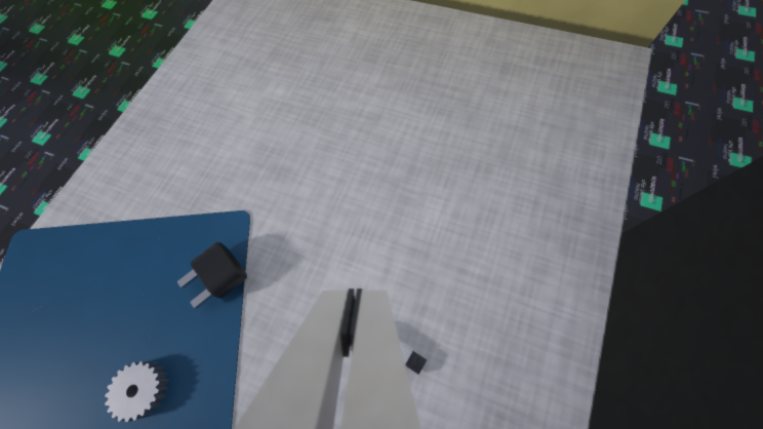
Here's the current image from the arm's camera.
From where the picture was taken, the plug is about 243 mm away.
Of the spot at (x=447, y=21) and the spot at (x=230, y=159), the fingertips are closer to the spot at (x=230, y=159).
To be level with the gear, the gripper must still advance 72 mm.
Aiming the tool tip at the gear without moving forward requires 182 mm left and 152 mm down.
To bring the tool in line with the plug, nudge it left.
